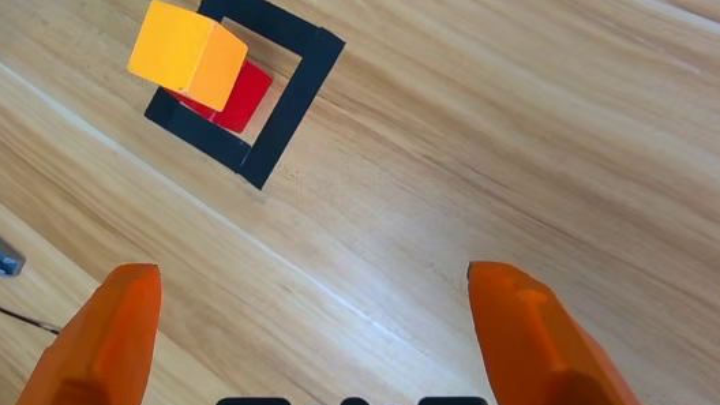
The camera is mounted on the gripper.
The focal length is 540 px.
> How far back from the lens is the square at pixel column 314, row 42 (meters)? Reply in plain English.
Around 0.323 m.
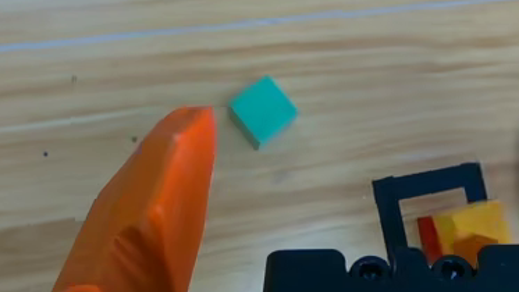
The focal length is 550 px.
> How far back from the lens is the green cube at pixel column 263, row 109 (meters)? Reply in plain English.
Around 0.430 m.
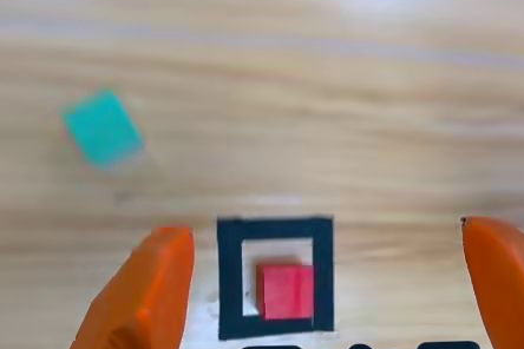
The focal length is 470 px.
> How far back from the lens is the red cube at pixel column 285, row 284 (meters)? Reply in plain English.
Around 0.367 m.
